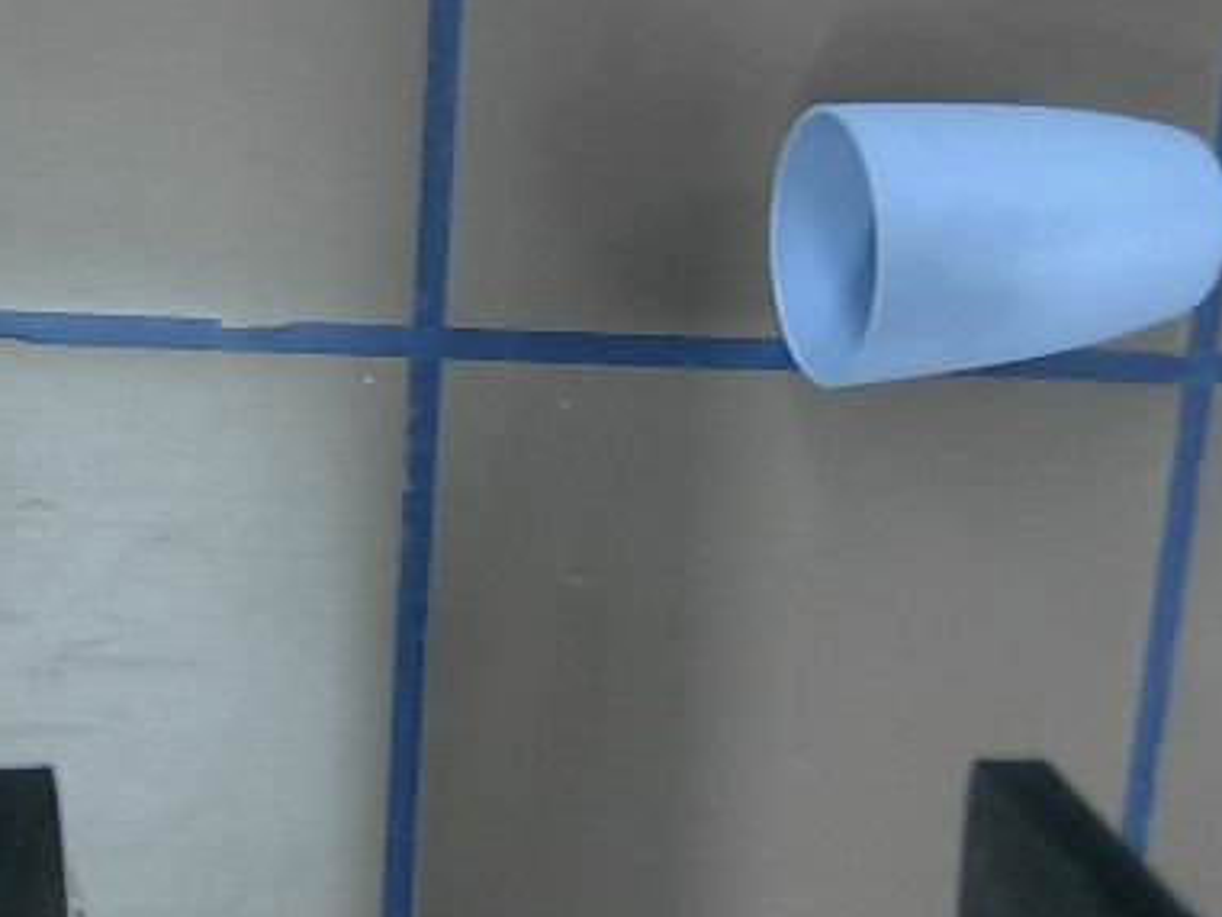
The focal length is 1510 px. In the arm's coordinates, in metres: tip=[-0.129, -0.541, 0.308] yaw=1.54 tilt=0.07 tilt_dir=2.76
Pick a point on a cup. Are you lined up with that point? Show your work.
Cup: pixel (943, 233)
Where the gripper would land: (438, 418)
Gap right in the image ≈ 0.128 m
Gap up in the image ≈ 0.055 m
Image right, in the arm's axes = (cos(yaw), sin(yaw)) = (cos(1.54), sin(1.54)) = (0.031, 1.000)
Image up, in the arm's axes = (-sin(yaw), cos(yaw)) = (-1.000, 0.031)
Move = gap right * image right + gap up * image up = 0.128 * (0.031, 1.000) + 0.055 * (-1.000, 0.031) = (-0.051, 0.130) m
New position = tip + move = (-0.129, -0.541) + (-0.051, 0.130) = (-0.180, -0.411) m
Length of the move = sqrt((-0.051)^2 + 0.130^2) = 0.140 m
Lined up (within 0.02 m)? 0.140 >= 0.02, so no
